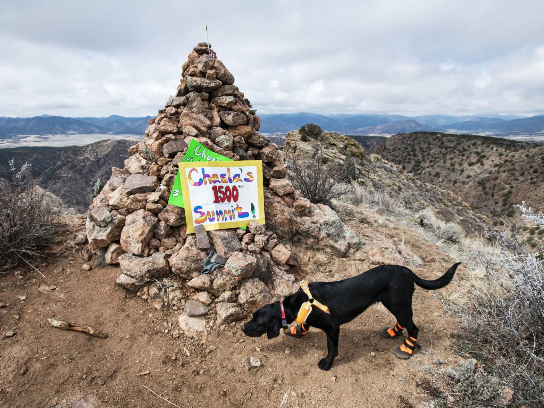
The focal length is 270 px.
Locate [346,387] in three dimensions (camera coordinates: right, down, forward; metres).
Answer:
(0.74, 1.84, 2.69)

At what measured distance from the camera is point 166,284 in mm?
3515

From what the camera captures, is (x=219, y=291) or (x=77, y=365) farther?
(x=219, y=291)

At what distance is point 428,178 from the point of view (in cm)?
4270

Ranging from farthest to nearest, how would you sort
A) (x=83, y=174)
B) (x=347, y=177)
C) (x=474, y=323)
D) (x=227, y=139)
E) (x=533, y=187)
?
(x=83, y=174) → (x=533, y=187) → (x=347, y=177) → (x=227, y=139) → (x=474, y=323)

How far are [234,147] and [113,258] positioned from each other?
7.86 ft

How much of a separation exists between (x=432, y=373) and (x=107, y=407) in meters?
3.09

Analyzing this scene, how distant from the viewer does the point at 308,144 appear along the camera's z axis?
17165mm

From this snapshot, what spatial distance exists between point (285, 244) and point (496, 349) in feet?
9.20

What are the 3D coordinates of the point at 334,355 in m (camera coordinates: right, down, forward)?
(0.67, 1.63, 2.88)

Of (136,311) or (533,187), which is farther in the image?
(533,187)

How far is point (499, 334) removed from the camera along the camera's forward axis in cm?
288

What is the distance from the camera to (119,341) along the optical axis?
2.93 metres

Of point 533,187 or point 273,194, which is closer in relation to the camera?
point 273,194

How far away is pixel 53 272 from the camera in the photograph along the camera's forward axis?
11.8 feet

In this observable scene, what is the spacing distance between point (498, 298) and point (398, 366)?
1.39m

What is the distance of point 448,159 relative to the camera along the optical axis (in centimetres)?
4519

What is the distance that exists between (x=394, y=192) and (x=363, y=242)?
10.5 meters

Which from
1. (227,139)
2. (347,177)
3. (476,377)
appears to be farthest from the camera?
(347,177)

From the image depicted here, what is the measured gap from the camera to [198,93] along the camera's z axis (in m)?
4.25

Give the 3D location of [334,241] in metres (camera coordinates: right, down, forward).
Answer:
(1.11, 0.67, 4.78)

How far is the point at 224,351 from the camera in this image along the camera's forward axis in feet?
10.0

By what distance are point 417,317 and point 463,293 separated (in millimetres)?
1020
